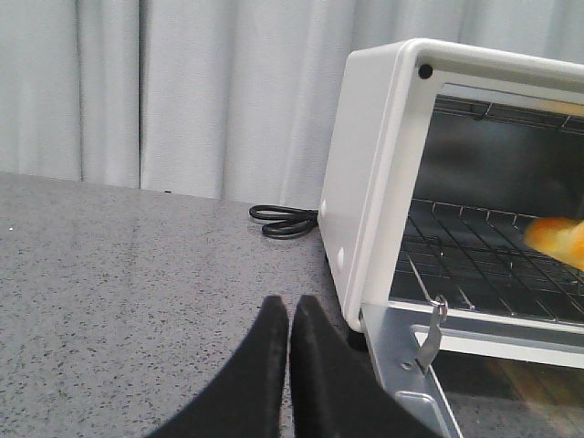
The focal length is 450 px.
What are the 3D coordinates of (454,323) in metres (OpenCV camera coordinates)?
(0.105, 0.079, 0.292)

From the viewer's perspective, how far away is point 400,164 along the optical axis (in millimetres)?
260

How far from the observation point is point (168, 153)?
588 mm

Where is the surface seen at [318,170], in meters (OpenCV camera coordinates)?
(0.035, -0.041, 0.601)

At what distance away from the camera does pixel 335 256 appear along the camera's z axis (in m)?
0.35

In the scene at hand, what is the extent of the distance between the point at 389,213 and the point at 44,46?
0.48 meters

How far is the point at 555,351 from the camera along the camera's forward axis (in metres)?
0.28

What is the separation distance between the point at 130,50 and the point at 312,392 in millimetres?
552

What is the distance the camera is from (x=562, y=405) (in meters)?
0.29

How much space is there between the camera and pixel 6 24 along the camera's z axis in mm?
534

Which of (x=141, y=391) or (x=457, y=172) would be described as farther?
(x=457, y=172)

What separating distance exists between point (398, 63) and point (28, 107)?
19.75 inches

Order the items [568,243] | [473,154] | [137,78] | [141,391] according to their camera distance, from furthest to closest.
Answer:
1. [137,78]
2. [473,154]
3. [568,243]
4. [141,391]

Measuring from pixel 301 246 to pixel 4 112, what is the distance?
0.41m

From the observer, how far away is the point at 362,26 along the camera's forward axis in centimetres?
58.0

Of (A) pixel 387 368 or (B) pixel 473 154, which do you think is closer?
(A) pixel 387 368

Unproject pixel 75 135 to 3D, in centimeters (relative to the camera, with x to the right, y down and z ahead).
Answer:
(-27.7, -8.3, 57.8)

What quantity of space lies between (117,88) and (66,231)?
0.657 feet

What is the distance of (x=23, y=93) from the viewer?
56.0cm

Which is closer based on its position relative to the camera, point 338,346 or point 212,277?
point 338,346

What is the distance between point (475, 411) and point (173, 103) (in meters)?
0.47

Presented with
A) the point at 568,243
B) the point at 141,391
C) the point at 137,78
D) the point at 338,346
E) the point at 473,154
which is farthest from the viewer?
the point at 137,78

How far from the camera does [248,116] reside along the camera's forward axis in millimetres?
589
